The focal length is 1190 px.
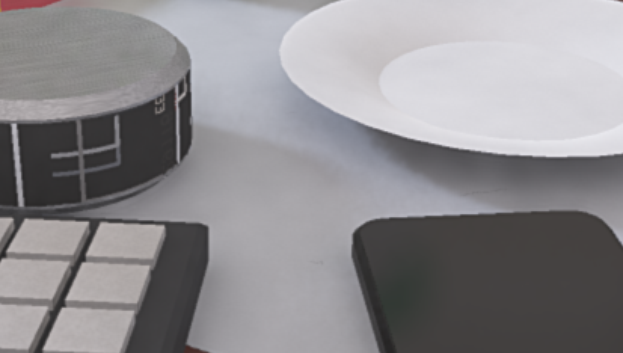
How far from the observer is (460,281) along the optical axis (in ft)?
0.96

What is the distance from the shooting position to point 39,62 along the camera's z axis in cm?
34.4

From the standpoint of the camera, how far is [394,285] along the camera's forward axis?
29.1 centimetres

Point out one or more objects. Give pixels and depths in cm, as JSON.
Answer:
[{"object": "plate", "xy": [515, 70], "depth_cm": 42.9}, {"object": "can", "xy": [46, 109], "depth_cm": 32.0}]

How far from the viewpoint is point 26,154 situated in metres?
0.32

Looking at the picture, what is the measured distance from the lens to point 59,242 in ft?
0.95
